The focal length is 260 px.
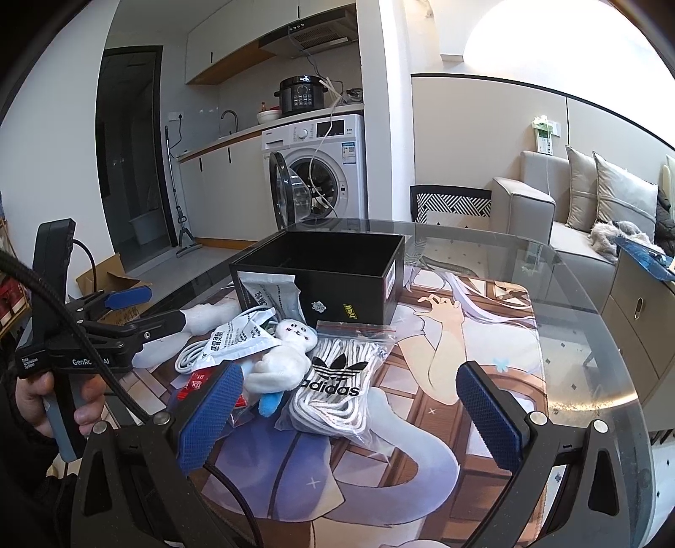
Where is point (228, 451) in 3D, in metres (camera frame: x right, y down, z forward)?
(-0.090, 0.118, 0.151)

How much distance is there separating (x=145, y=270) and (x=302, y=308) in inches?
91.33

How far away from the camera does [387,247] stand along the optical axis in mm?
303

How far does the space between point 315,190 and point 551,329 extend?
1.266 m

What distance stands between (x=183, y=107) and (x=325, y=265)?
257.1 cm

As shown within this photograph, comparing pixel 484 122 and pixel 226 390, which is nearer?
pixel 226 390

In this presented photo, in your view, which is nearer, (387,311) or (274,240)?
(387,311)

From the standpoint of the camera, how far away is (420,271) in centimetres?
38.6

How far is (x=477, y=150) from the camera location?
1.280m

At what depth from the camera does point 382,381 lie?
21.1 cm

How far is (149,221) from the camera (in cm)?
190.4

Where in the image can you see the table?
(590, 380)

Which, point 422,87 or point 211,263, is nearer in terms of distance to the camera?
point 422,87

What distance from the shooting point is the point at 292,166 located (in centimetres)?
125.0

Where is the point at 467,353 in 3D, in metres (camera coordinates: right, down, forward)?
(0.114, 0.059, 0.228)

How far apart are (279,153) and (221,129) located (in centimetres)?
168.2

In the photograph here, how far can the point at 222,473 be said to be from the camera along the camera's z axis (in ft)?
0.440

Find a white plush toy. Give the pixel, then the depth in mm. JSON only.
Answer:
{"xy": [286, 355], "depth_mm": 168}

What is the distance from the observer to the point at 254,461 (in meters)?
0.146
